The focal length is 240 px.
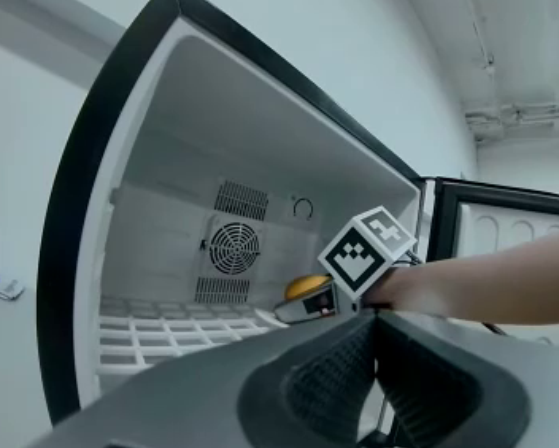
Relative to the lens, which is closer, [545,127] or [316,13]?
[316,13]

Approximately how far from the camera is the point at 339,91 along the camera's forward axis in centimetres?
96.6

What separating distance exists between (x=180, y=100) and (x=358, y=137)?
0.184 m

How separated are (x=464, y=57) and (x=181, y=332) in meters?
2.617

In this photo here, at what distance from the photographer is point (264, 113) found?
216mm

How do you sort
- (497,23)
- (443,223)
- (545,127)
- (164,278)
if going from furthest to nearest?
1. (545,127)
2. (497,23)
3. (164,278)
4. (443,223)

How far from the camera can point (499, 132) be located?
80.33 inches

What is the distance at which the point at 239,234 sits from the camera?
0.408 meters

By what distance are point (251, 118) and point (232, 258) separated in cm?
23.5

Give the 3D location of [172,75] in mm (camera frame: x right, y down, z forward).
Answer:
(-93, -112, 177)

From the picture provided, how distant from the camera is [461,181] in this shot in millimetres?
290

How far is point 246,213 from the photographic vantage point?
1.357 feet

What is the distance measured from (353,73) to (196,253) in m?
1.093

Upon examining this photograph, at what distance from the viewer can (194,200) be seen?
36.5cm

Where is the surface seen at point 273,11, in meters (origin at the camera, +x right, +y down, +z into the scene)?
(-0.086, -0.792, 0.742)

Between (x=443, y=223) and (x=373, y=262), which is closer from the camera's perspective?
(x=373, y=262)

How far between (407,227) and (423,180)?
8.4 centimetres

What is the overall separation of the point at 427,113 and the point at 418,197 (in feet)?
5.427

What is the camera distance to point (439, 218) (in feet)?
0.982

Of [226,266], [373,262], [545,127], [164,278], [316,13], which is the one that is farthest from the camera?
[545,127]

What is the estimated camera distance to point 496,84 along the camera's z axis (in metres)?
1.473

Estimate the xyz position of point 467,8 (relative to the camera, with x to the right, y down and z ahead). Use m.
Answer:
(1.248, -1.620, 0.960)
